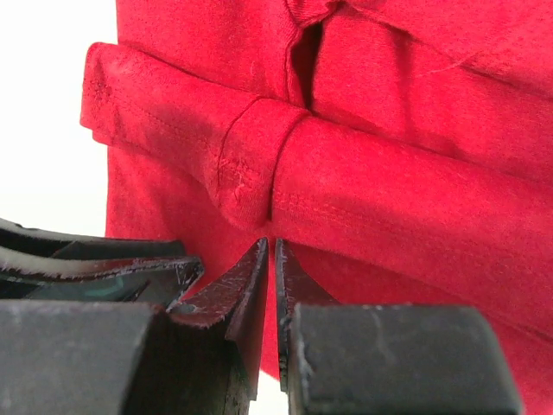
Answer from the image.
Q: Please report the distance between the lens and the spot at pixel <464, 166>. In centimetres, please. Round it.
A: 11 centimetres
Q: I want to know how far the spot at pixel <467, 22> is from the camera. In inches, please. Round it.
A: 4 inches
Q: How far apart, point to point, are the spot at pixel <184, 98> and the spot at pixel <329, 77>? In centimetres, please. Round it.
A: 6 centimetres
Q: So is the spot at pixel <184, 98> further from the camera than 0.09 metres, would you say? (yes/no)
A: yes
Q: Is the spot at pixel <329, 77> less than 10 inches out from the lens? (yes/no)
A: yes
